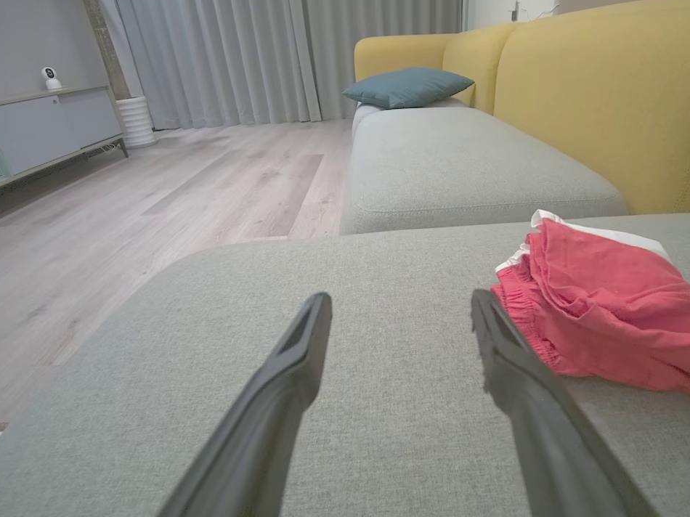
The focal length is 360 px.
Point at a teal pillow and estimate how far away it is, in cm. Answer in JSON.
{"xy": [410, 87], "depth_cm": 158.0}
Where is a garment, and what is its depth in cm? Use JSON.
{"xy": [614, 319], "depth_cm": 20.3}
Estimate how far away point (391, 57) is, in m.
2.521
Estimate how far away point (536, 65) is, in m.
1.112
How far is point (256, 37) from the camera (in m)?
3.119
